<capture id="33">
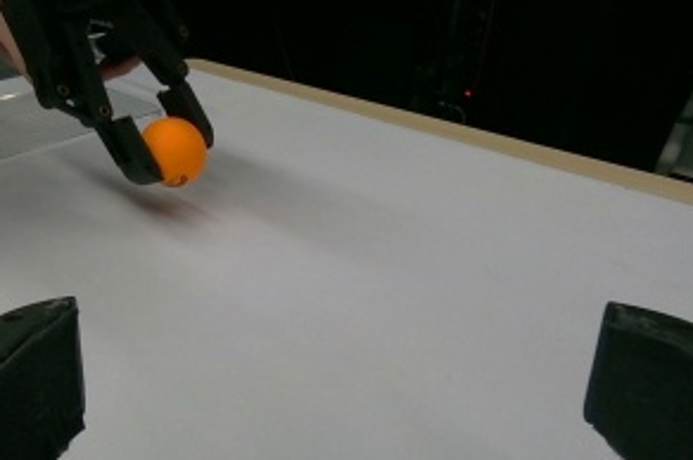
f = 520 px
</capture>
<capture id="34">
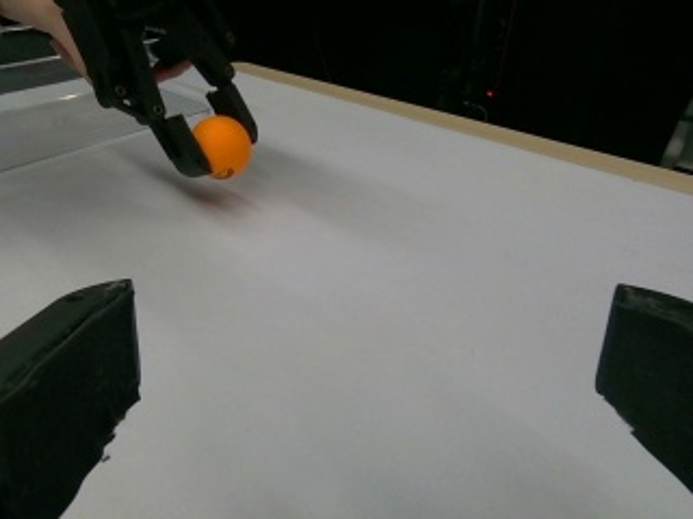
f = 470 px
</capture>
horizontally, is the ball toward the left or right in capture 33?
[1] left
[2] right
[1]

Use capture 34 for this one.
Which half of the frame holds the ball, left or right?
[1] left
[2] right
[1]

